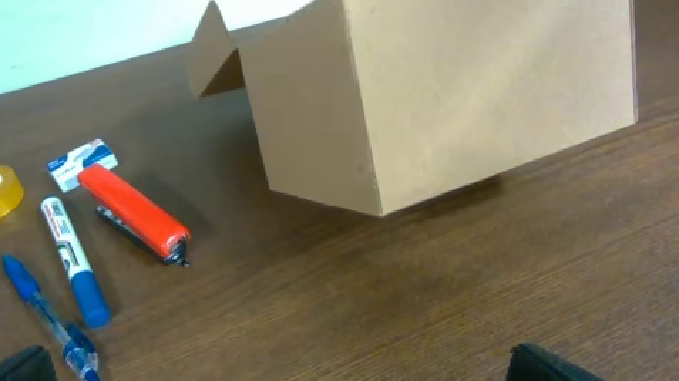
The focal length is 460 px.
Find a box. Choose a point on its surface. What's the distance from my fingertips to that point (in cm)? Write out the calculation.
Where the fingertips would meet: at (282, 369), depth ≈ 9.5 cm
Box: at (430, 78), depth ≈ 21.5 cm
Ahead = object depth − fingertip depth = 21.5 − 9.5 = 12.0 cm
Right of the fingertips ≈ 6.8 cm
Down from the fingertips ≈ -9.3 cm
Total distance = √(ahead² + right² + down²) = √(12.0² + 6.8² + (-9.3)²) = 16.6 cm
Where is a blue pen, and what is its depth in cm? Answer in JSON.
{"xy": [79, 353], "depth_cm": 26.1}
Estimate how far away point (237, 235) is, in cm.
33.1
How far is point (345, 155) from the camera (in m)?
0.23
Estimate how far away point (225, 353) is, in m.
0.26
